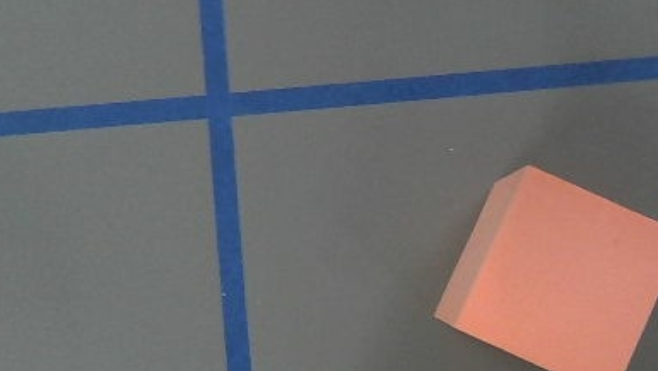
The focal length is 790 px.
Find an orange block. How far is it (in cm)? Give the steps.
Pixel: (563, 281)
Edges: (522, 358), (596, 194)
Apparent size = sqrt((596 - 522)**2 + (358 - 194)**2) = 180 px
Real size ~ 6.2 cm
Depth = focal length * real size / apparent size = 790 * 6.2 / 180 = 27.2 cm
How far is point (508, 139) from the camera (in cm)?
33.5
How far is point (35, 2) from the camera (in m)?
0.332
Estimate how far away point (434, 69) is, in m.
0.335
